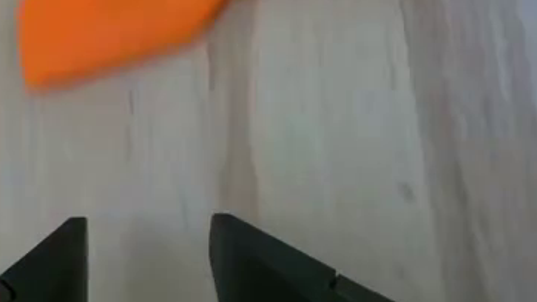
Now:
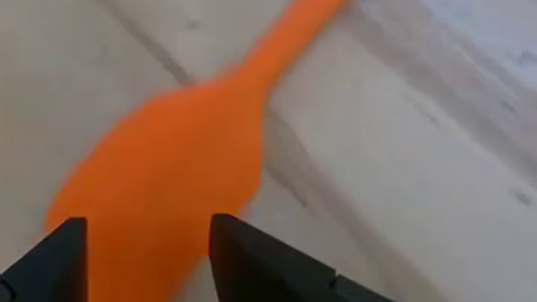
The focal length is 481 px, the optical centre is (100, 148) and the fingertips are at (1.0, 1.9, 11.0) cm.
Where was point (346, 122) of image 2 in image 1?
[308, 32]
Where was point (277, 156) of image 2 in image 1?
[222, 29]
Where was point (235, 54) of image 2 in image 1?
out of view
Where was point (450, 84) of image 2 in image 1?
[443, 56]
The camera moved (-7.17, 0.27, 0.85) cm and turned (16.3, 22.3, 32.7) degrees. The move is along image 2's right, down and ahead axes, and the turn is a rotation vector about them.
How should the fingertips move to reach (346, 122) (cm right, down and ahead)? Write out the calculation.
In image 1: (308, 32)
Lens distortion: small
Corrected for the turn = (308, 32) rotated by (-16.3, -22.3, -32.7) degrees = (65, 134)
Shift in x = 65 - 346 = -281 px
Pixels from centre = 65 - 100 = -35 px
Depth = (focal length × move right - pixels from centre × move ahead) / shift = (481 × (-7.17) - (-35) × 0.85) / (-281) = (-3448.77 - (-29.75)) / (-281) = -3419.02 / (-281) = 12.2 cm
Right of the camera = (x - centre x) × depth / focal length = (346 - 100) × 12.2 / 481 = 6.2 cm
Down from the camera = (y - centre y) × depth / focal length = (122 - 148) × 12.2 / 481 = -0.7 cm
From the fingertips = (right, down, depth) - fingertips = (6.2, -0.7, 12.2) - (1.0, 1.9, 11.0) = (5.2, -2.6, 1.2) cm
Is that point where the fingertips would close? no
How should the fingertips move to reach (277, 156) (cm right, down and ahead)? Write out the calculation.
In image 1: (222, 29)
Lens distortion: small
Corrected for the turn = (222, 29) rotated by (-16.3, -22.3, -32.7) degrees = (-3, 170)
Shift in x = -3 - 277 = -280 px
Pixels from centre = -3 - 100 = -103 px
Depth = (focal length × move right - pixels from centre × move ahead) / shift = (481 × (-7.17) - (-103) × 0.85) / (-280) = (-3448.77 - (-87.55)) / (-280) = -3361.22 / (-280) = 12.0 cm
Right of the camera = (x - centre x) × depth / focal length = (277 - 100) × 12.0 / 481 = 4.4 cm
Down from the camera = (y - centre y) × depth / focal length = (156 - 148) × 12.0 / 481 = 0.2 cm
From the fingertips = (right, down, depth) - fingertips = (4.4, 0.2, 12.0) - (1.0, 1.9, 11.0) = (3.4, -1.7, 1.0) cm
Is that point where the fingertips would close? no
